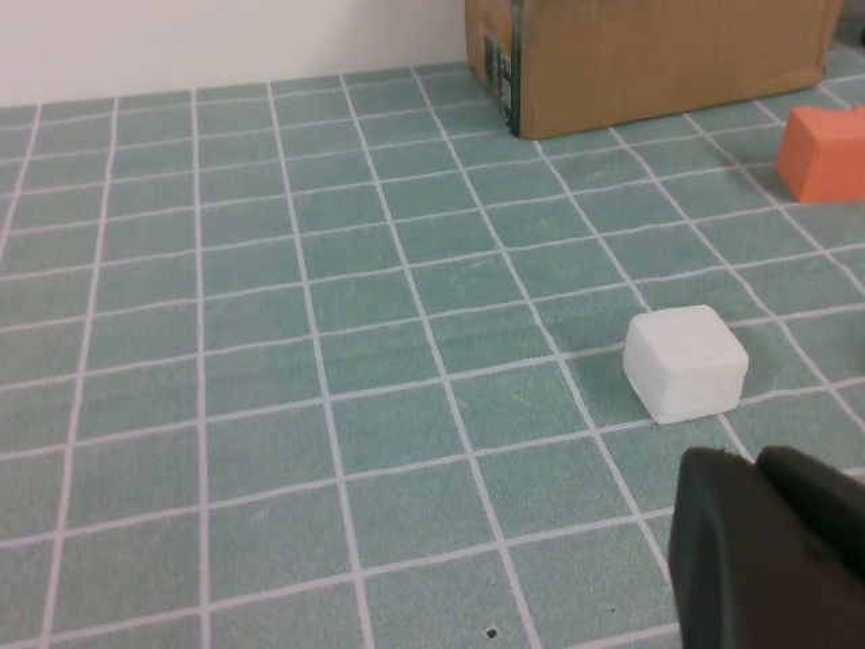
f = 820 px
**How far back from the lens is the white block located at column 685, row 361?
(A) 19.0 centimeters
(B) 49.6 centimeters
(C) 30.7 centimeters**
C

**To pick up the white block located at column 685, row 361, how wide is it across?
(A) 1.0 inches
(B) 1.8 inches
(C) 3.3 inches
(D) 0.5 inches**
B

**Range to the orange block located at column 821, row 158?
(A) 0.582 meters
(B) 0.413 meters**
B

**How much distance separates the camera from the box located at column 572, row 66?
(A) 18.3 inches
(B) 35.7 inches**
A

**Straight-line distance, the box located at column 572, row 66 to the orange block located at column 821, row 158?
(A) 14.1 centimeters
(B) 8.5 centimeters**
A

